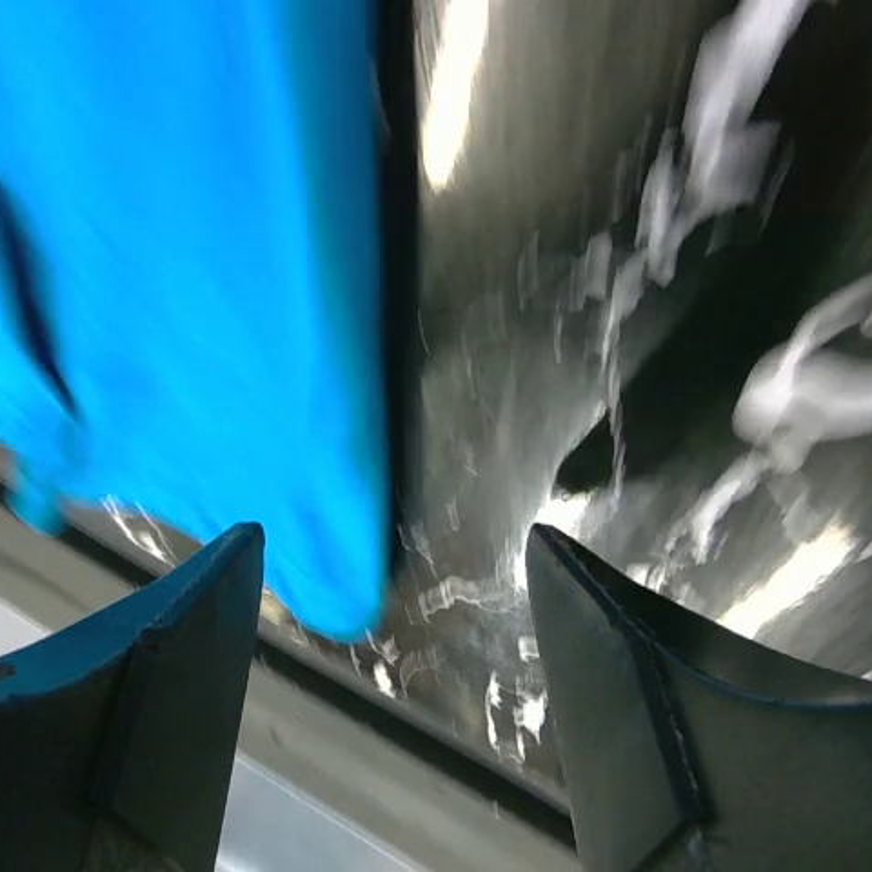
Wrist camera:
For the fingertips to be even with the blue cloth seen at (178,149), the arm must advance 40 mm.
